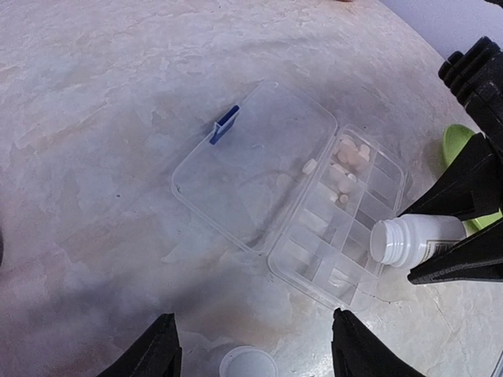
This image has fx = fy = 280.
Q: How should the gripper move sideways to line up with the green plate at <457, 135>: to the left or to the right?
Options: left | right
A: right
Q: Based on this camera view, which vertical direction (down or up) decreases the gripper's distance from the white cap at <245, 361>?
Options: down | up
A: down
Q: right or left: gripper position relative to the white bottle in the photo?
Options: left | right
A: left
